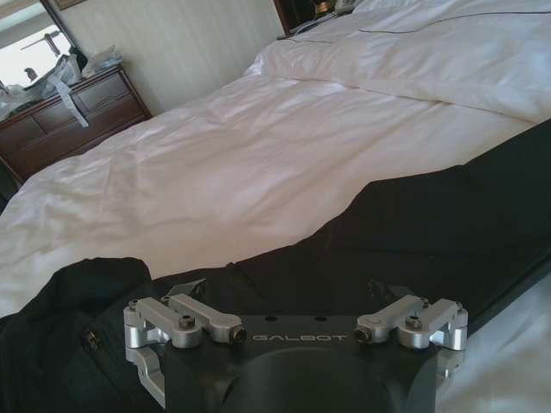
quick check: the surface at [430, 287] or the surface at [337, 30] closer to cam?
The surface at [430, 287].
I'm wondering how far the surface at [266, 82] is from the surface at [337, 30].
12.6 inches.
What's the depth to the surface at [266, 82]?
46.9 inches.
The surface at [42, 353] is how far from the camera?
11.9 inches.
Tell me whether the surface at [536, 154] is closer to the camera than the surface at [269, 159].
Yes.
